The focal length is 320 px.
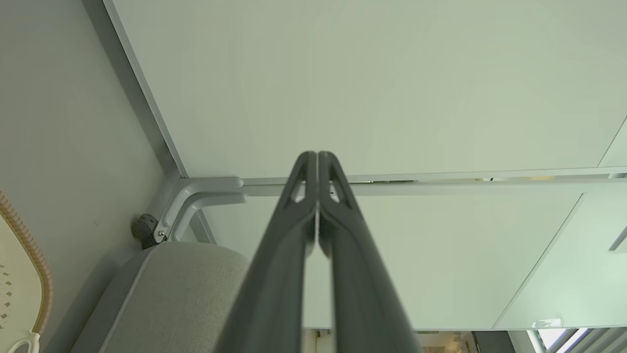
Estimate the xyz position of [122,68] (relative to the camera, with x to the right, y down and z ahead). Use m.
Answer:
(-0.459, -0.257, 0.729)

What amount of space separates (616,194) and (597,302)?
0.685 meters

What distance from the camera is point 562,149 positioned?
2.630 ft

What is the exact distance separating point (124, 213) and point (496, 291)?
128.9 cm

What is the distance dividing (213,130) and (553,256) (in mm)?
1179

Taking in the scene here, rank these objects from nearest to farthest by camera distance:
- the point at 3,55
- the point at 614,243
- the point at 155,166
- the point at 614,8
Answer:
the point at 3,55 → the point at 614,8 → the point at 155,166 → the point at 614,243

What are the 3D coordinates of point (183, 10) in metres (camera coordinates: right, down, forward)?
(-0.257, -0.327, 0.594)

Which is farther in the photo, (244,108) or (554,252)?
(554,252)

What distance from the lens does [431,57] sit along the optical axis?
0.650m

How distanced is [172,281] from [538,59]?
868 millimetres

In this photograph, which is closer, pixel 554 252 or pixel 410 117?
pixel 410 117

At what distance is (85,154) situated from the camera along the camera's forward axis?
63.0 cm

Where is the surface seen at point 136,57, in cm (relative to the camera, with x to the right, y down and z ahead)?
(-38.6, -26.0, 66.3)

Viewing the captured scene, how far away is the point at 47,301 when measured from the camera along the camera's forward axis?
0.399 meters

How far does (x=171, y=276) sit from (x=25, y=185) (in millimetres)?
301

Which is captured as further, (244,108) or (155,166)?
(155,166)

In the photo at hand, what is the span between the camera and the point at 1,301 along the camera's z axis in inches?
15.39

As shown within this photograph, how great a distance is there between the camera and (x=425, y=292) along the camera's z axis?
1.269 m

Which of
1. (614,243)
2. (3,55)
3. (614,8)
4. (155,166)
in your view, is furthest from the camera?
(614,243)

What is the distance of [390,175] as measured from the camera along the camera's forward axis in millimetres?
884

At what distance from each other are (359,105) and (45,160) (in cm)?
62.7

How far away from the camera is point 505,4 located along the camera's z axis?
1.865 ft

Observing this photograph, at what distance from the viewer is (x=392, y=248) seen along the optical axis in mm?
1084
